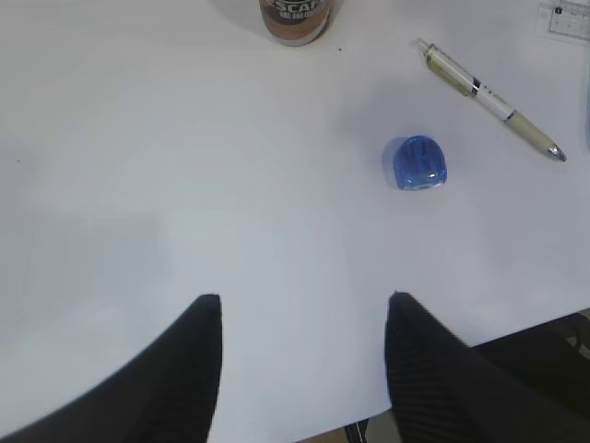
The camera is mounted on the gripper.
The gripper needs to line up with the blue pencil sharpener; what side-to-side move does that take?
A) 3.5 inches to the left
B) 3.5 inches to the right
B) 3.5 inches to the right
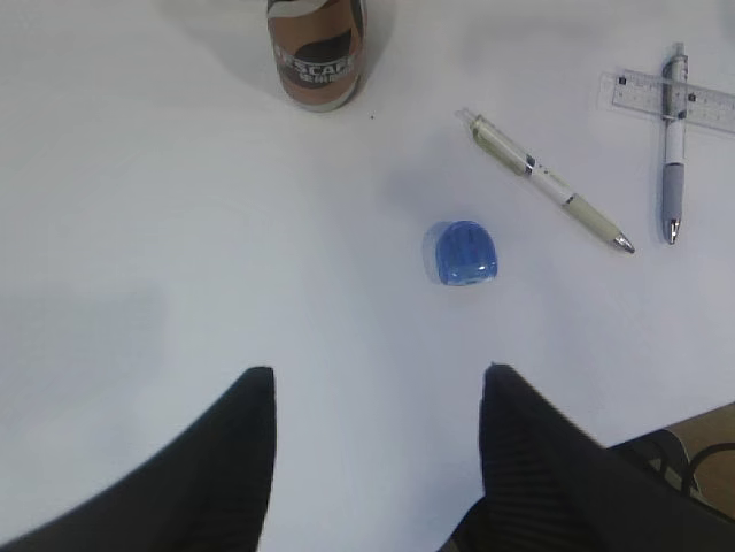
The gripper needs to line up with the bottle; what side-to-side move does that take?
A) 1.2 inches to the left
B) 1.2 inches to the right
A) 1.2 inches to the left
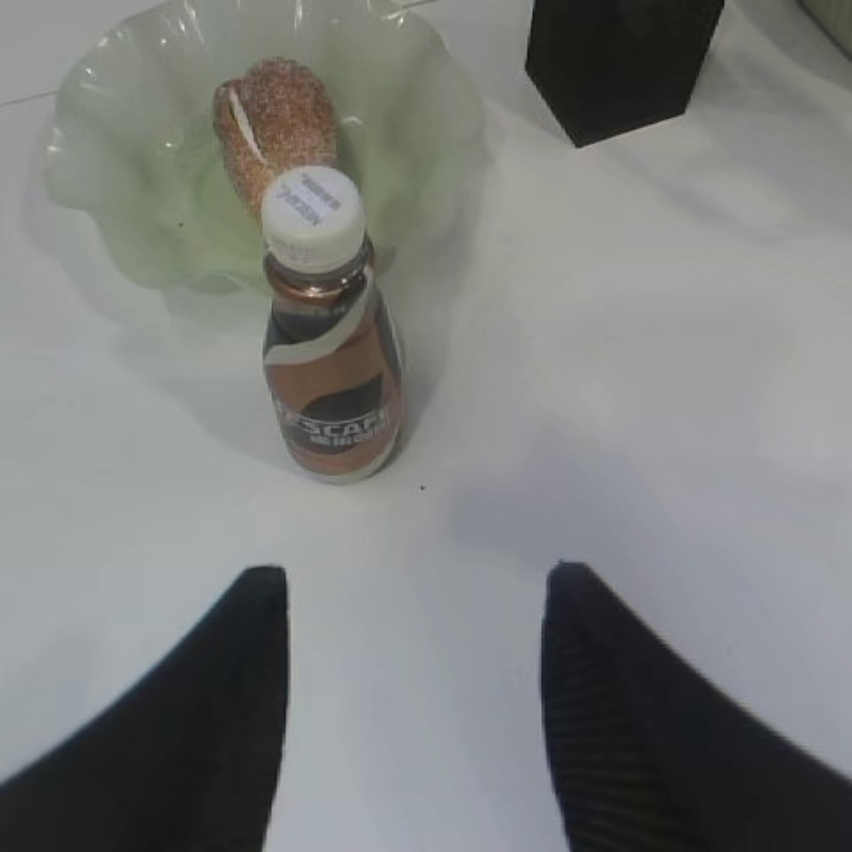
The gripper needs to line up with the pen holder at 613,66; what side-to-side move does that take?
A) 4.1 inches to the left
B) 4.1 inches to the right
B) 4.1 inches to the right
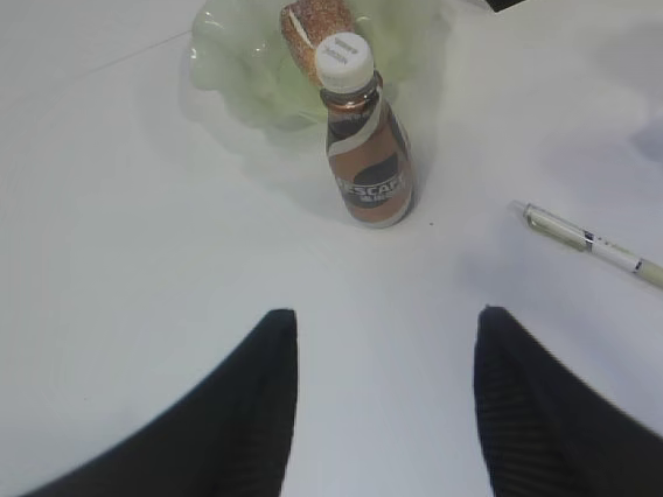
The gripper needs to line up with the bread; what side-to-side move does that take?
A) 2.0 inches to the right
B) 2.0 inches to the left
B) 2.0 inches to the left
